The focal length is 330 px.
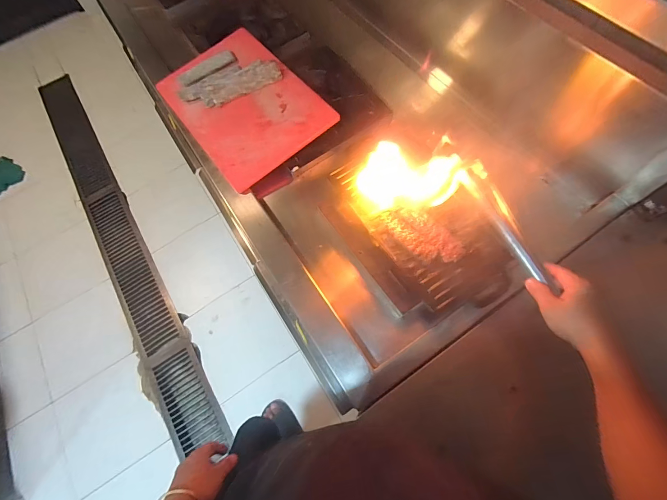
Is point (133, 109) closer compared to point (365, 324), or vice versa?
point (365, 324)

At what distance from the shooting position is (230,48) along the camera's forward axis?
89.0cm

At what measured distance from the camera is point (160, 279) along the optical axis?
150.4 centimetres

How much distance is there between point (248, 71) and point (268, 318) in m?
1.003

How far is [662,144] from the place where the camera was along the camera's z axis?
58.4cm

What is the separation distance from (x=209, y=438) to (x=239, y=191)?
1064 millimetres

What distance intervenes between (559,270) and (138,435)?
1.517 m

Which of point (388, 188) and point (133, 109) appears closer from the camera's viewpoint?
point (388, 188)

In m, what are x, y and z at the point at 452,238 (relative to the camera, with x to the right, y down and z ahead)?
(0.226, -0.022, 0.621)

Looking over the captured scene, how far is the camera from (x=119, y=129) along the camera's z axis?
1.951 m

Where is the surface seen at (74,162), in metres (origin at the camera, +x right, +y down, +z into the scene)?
(-1.428, -0.484, 1.795)

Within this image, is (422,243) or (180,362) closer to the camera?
(422,243)

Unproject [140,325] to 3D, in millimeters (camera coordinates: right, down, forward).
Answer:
(-857, 337, 1443)

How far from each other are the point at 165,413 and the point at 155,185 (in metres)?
1.153

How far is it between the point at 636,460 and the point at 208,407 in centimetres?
133.9

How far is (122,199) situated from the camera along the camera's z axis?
171.9 cm

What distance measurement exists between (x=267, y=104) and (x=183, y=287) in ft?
3.171

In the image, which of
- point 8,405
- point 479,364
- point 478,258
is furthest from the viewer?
point 8,405

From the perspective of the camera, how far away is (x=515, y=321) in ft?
2.381

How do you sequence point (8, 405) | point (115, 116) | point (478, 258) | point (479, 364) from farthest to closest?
1. point (115, 116)
2. point (8, 405)
3. point (479, 364)
4. point (478, 258)

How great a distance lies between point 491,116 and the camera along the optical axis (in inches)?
31.02

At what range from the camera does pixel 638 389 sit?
0.395 meters

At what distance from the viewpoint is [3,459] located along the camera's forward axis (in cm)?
119.6
